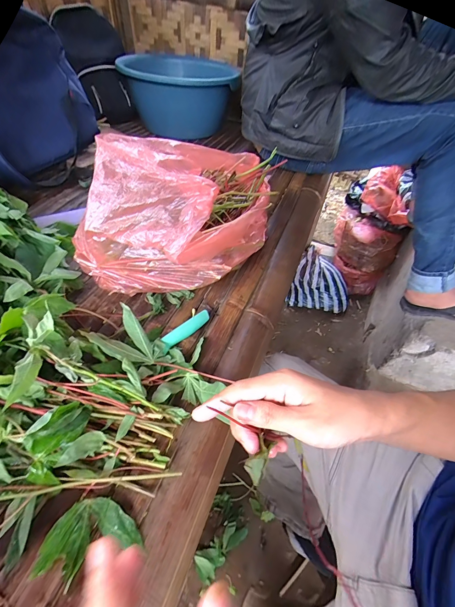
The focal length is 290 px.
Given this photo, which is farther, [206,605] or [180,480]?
[180,480]

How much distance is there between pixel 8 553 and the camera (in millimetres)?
274

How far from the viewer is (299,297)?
1.327 m

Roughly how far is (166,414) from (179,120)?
915mm

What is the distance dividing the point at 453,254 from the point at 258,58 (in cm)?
70.4

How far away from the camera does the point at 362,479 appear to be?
38.2 cm

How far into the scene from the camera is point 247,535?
0.778 meters

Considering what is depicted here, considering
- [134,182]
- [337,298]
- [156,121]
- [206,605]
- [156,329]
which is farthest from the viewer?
[337,298]

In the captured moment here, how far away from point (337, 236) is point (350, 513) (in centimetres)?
118.5

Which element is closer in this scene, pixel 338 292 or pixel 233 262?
pixel 233 262

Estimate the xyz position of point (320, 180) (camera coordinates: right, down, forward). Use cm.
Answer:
(27.9, -36.8, 87.2)

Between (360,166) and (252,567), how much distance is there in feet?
3.539

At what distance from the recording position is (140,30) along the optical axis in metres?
1.031

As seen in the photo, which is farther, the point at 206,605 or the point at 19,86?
the point at 19,86

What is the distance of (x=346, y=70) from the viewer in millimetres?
650

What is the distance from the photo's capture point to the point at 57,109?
68.3cm

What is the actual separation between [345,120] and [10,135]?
2.525 feet

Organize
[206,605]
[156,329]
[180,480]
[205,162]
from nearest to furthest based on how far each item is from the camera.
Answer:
[206,605]
[180,480]
[156,329]
[205,162]

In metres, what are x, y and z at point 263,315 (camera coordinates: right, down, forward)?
(0.061, 0.020, 0.491)

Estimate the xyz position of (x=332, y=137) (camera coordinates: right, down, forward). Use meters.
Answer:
(0.255, -0.403, 0.707)

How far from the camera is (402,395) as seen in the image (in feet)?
0.893

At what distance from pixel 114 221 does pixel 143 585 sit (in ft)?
1.247

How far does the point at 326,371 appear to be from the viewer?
3.613 ft
